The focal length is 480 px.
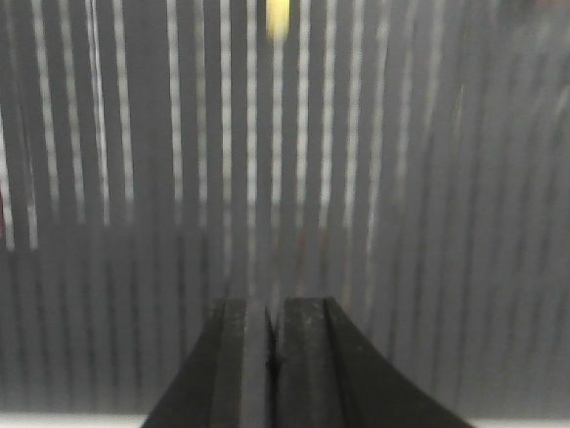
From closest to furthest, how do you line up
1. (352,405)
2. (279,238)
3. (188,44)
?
(352,405), (188,44), (279,238)

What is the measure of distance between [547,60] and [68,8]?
0.30 m

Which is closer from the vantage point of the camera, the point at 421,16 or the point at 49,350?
the point at 421,16

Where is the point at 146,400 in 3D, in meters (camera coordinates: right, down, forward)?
(-0.100, 0.134, 0.353)

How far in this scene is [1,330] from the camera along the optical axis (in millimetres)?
340

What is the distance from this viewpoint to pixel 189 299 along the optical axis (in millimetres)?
337

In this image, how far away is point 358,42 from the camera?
0.30 metres

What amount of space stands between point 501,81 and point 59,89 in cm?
28.2

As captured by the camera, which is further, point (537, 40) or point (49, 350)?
point (49, 350)

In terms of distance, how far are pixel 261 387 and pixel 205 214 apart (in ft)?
0.82

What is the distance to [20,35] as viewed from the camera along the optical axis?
301 mm

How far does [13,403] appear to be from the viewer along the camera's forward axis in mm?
352

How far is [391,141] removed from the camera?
317 millimetres

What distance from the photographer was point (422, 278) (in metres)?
0.34

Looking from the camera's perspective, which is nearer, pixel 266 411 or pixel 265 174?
pixel 266 411

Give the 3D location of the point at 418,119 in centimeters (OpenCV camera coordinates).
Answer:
(8.6, -6.1, 31.5)

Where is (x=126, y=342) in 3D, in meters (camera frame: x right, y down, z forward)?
(-0.112, 0.091, 0.344)

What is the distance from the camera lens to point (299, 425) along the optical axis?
0.240ft

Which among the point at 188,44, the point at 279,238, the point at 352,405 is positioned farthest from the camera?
the point at 279,238

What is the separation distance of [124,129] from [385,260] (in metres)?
0.19

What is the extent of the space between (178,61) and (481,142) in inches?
7.94

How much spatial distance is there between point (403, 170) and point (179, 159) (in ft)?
0.48

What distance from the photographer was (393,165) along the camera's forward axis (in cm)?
32.0
